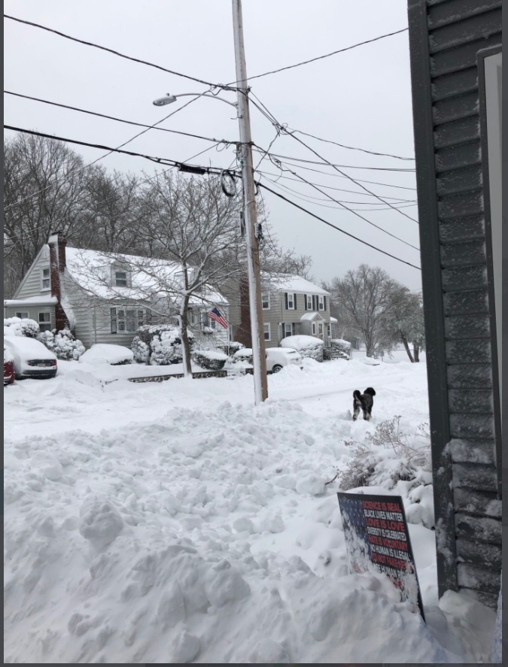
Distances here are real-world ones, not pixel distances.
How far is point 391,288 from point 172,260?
2015cm

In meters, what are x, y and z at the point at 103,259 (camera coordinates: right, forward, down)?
(-5.81, 19.48, -2.88)

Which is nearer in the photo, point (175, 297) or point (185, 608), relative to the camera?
point (185, 608)

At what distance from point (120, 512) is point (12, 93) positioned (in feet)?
26.9

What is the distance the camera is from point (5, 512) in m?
4.18

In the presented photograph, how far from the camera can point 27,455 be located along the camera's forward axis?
5.88 m

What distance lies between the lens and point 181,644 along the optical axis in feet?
8.04

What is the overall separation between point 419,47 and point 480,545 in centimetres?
291

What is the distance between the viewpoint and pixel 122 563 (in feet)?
10.2

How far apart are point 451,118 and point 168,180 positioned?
16124mm

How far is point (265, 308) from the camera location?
3350 centimetres

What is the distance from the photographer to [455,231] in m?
2.88

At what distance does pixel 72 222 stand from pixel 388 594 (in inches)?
1188

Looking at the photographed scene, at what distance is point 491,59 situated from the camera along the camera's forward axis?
8.95 ft

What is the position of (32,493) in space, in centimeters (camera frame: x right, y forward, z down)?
(-203, 463, 147)

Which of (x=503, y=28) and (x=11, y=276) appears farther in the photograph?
(x=11, y=276)

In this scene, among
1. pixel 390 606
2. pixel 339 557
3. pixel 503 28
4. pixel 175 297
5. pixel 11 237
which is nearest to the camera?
pixel 503 28

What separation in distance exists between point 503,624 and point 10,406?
13634 millimetres

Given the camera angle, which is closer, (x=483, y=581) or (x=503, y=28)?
(x=503, y=28)

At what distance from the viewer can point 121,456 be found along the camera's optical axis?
6.36 meters

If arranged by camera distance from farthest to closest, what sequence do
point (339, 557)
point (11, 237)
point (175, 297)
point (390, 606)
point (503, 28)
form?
point (11, 237)
point (175, 297)
point (339, 557)
point (390, 606)
point (503, 28)

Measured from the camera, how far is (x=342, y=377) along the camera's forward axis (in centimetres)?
2148

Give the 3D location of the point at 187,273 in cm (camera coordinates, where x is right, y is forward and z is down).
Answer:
(-245, 1864, -222)
